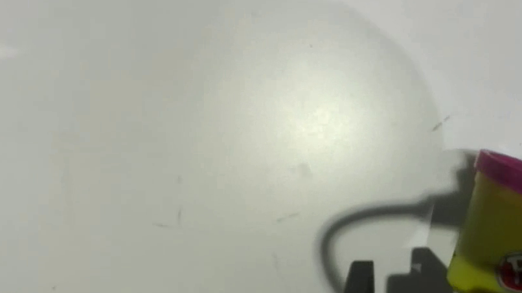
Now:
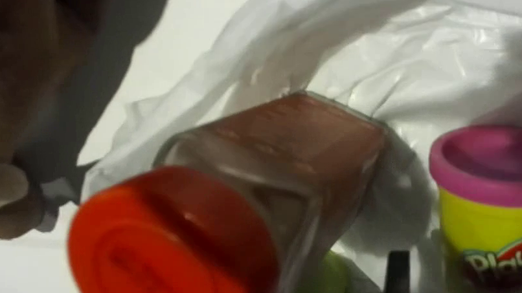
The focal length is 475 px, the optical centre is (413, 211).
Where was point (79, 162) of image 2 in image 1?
out of view
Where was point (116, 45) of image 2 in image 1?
out of view
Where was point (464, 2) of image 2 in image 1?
out of view
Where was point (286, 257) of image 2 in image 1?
moved
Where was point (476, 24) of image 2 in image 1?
out of view
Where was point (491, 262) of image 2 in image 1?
moved
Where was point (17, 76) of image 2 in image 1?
out of view
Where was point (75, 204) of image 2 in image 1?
out of view
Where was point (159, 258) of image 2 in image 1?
out of view
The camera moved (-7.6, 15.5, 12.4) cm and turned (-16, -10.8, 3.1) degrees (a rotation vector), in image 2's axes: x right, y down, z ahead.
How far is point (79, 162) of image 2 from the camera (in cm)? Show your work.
In image 1: out of view, so can't triangulate
Depth by eye ≈ 23.2 cm
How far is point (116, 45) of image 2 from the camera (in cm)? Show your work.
In image 1: out of view, so can't triangulate
Depth by eye ≈ 20.3 cm
